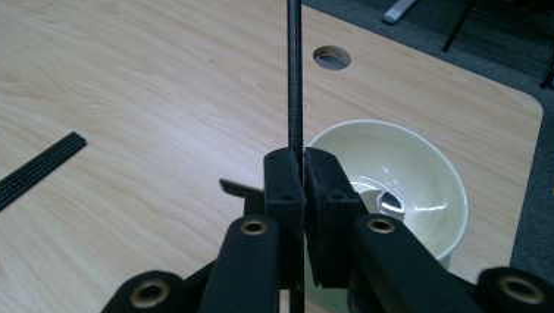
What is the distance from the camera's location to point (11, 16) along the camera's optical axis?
0.43 metres

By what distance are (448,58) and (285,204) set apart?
5.339 ft

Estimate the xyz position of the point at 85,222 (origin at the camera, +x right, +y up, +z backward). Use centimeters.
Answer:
(-16.6, -5.8, -27.3)

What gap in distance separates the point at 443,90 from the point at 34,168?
0.45m

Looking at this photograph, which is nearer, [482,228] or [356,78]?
[482,228]

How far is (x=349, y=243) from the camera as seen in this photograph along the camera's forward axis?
7.7 cm

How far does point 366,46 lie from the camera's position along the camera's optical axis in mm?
432

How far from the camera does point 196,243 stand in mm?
270

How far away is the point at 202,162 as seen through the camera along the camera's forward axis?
0.32 meters

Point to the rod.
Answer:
[296,63]

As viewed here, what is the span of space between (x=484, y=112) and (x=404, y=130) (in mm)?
182

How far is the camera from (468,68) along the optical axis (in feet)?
4.62

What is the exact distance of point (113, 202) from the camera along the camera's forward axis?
286 mm

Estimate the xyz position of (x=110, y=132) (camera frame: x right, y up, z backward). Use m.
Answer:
(-0.174, 0.025, -0.328)

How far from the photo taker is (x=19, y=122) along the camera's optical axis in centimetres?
32.8

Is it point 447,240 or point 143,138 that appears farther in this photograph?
point 143,138

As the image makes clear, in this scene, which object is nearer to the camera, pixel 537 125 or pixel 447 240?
pixel 447 240

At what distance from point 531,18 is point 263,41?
1.89 m
